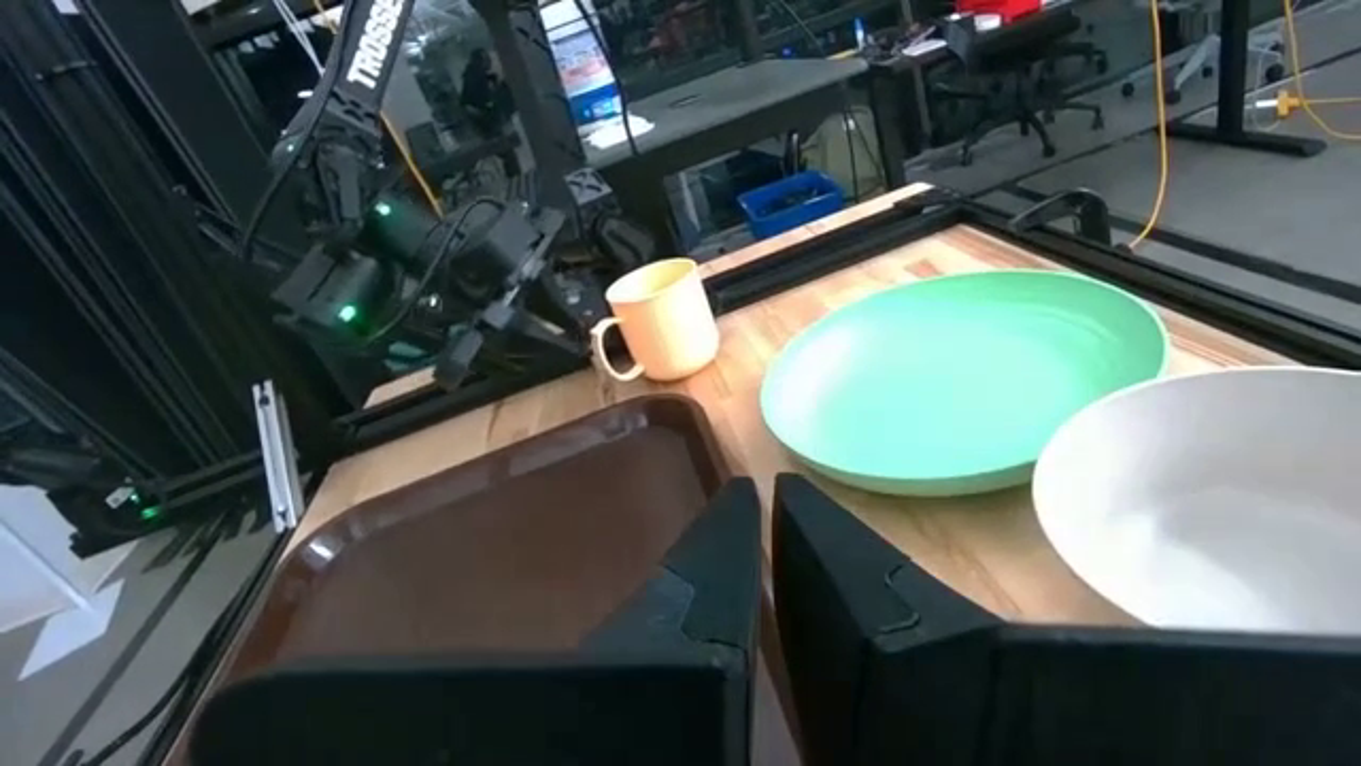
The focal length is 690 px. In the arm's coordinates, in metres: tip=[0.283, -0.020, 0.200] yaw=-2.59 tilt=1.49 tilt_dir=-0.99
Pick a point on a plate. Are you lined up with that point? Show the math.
Plate: at (923, 390)
Where the gripper would land if lowered straight down: below the picture
Gap right in the picture ≈ 0.092 m
Gap up in the picture ≈ 0.347 m
Picture right, in the arm's axes = (cos(yaw), sin(yaw)) = (cos(-2.59), sin(-2.59)) = (-0.852, -0.524)
Picture up, in the arm's axes = (-sin(yaw), cos(yaw)) = (0.524, -0.852)
Move = gap right × picture right + gap up × picture up = 0.092 × (-0.852, -0.524) + 0.347 × (0.524, -0.852) = (0.103, -0.344) m
New position = tip + move = (0.283, -0.020) + (0.103, -0.344) = (0.386, -0.364) m
Length of the move = √(0.103² + (-0.344)²) = 0.359 m
Lined up (within 0.02 m)? 0.359 ≥ 0.02, so no
